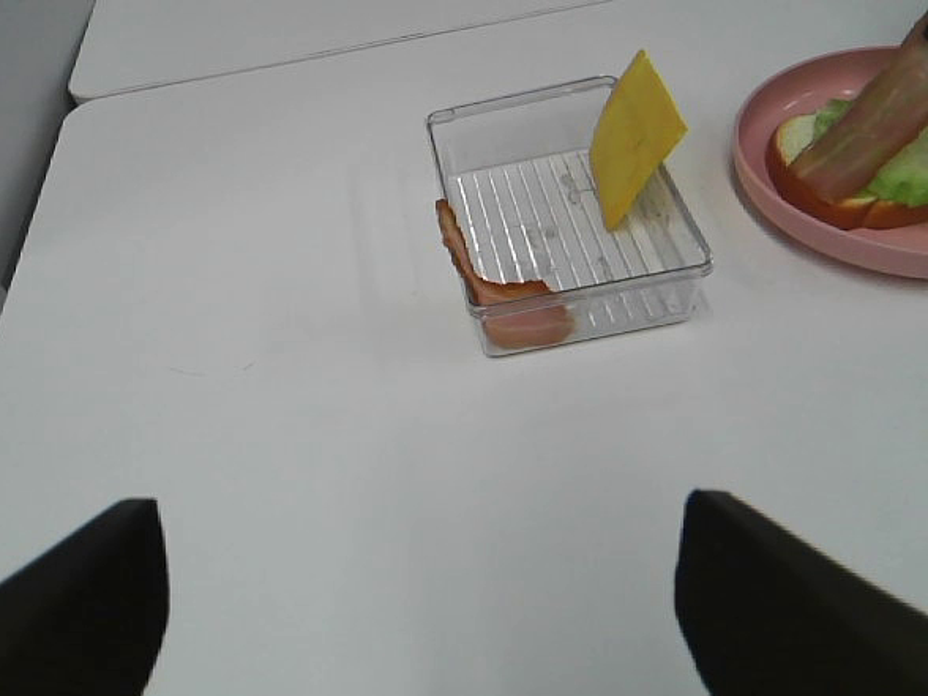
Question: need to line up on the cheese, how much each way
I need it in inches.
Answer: 5.5 in to the right, 1.0 in up

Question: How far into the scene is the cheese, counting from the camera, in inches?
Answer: Roughly 19.0 in

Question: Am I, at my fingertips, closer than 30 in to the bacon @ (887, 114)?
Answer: Yes

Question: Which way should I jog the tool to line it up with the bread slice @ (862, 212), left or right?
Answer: Right

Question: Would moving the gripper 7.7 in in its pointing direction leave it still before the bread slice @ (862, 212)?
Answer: Yes

